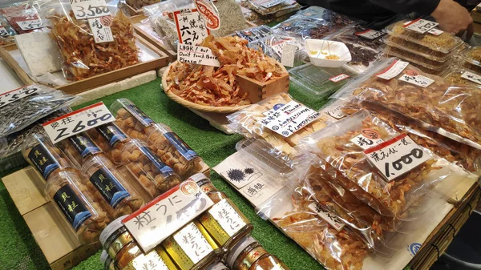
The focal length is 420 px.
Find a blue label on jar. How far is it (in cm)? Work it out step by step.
Pixel: (71, 207)
Opposite edges: (59, 188), (82, 223)
Size in the image = sqrt((82 - 59)^2 + (223 - 188)^2) = 42 px
Physical size: about 6.6 cm
Depth = focal length * physical size / size in the image = 420 * 6.6 / 42 = 66.0 cm
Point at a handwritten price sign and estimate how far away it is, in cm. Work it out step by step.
Pixel: (78, 122)
Opposite edges: (46, 132), (109, 110)
Size in the image = sqrt((109 - 46)^2 + (132 - 110)^2) = 67 px
Physical size: about 12.7 cm
Depth = focal length * physical size / size in the image = 420 * 12.7 / 67 = 79.6 cm
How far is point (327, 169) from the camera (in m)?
0.726
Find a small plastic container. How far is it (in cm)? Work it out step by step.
Pixel: (76, 205)
Opposite edges: (54, 172), (98, 239)
Size in the image = sqrt((98 - 54)^2 + (239 - 172)^2) = 80 px
Physical size: about 12.9 cm
Depth = focal length * physical size / size in the image = 420 * 12.9 / 80 = 67.7 cm
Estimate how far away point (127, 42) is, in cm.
118.3
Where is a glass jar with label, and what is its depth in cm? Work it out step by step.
Pixel: (222, 215)
Opposite edges: (198, 174), (236, 242)
Size in the image = sqrt((236 - 198)^2 + (242 - 174)^2) = 78 px
Physical size: about 11.4 cm
Depth = focal length * physical size / size in the image = 420 * 11.4 / 78 = 61.4 cm
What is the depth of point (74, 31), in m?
1.093
